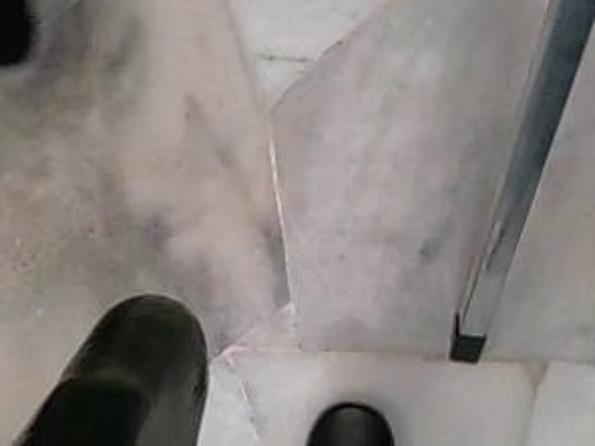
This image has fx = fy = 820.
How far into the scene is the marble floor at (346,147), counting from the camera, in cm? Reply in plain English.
From the viewpoint of this photo, the marble floor at (346,147) is 65.8 cm away.
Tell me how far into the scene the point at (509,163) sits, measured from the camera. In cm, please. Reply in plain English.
In camera coordinates, the point at (509,163) has a depth of 47.0 cm.
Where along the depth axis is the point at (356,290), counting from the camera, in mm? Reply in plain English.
The point at (356,290) appears at a camera distance of 645 mm.
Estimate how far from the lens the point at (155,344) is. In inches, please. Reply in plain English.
In camera coordinates, the point at (155,344) has a depth of 3.3 in.
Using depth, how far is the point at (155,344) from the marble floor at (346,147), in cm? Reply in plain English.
The distance of the point at (155,344) from the marble floor at (346,147) is about 58.2 cm.
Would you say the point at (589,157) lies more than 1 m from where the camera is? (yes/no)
No.
